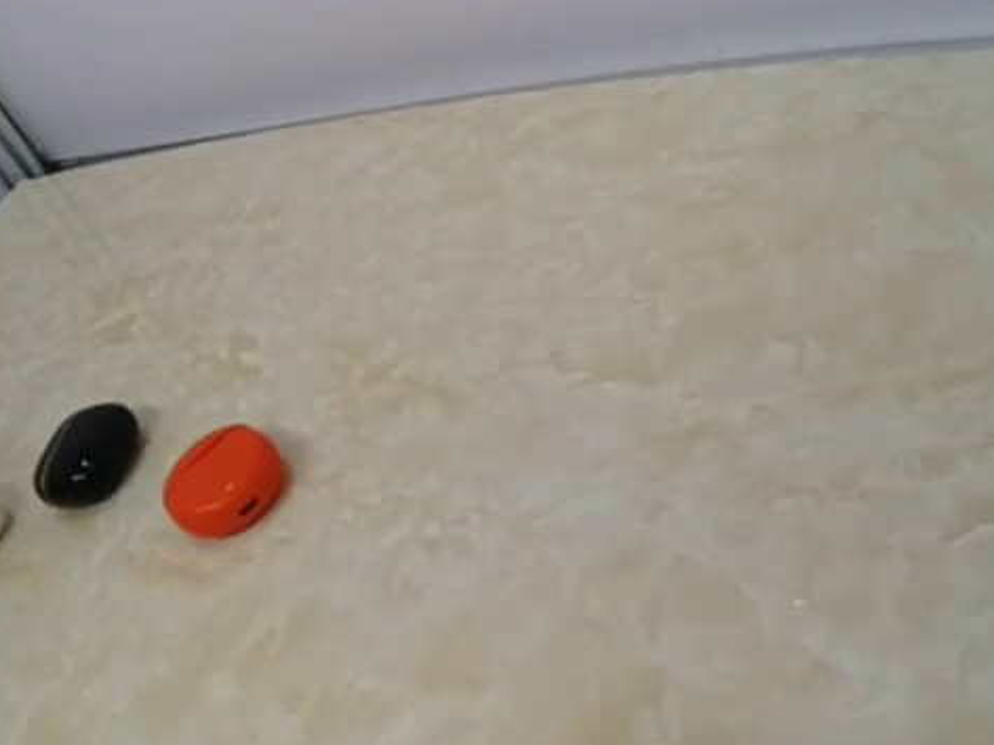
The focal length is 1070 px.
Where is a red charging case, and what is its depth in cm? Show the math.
Pixel: (228, 480)
Endpoints: (181, 528), (268, 440)
Span in the image = sqrt((268 - 181)**2 + (528 - 440)**2) = 124 px
Actual span ~ 4.8 cm
Distance = focal length * actual span / span in the image = 1070 * 4.8 / 124 = 41.4 cm
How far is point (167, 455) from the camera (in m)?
0.46
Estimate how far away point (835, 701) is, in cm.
26.6
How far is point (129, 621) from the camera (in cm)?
39.7
